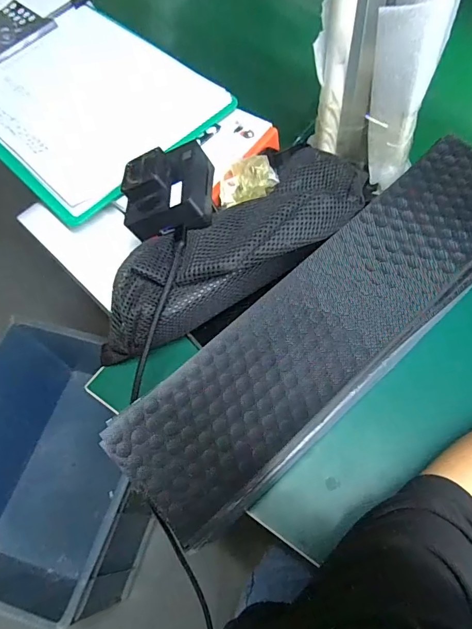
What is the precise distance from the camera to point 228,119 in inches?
18.78

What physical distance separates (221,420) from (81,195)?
0.282m

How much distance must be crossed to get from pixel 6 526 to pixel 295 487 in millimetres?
985

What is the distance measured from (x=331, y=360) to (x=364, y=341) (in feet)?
0.103

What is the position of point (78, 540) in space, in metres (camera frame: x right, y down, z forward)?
(-0.410, 0.597, 1.031)

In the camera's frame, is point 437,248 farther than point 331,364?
Yes

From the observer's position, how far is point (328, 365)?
305 mm

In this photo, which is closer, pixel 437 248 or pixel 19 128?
pixel 437 248

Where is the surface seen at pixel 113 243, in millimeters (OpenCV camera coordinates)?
(-126, -70, 452)

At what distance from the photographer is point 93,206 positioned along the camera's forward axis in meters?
0.441

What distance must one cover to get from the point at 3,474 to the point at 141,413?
3.067ft

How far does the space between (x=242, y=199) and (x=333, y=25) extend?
15.3cm

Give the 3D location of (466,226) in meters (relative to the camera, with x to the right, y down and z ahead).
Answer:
(0.202, -0.074, 0.353)

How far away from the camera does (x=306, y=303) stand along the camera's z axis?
33.4 cm

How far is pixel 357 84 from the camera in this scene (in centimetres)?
39.0

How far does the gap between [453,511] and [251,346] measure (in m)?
0.179

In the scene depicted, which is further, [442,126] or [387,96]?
[442,126]

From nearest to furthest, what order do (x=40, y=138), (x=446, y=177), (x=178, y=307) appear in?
1. (x=178, y=307)
2. (x=446, y=177)
3. (x=40, y=138)

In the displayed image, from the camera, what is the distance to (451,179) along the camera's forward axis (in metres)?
0.377

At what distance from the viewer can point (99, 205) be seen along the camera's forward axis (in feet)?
1.457

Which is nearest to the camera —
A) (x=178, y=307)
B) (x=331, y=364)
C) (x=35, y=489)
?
(x=331, y=364)

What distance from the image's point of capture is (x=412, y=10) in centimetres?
30.9

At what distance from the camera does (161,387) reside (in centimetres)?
30.6
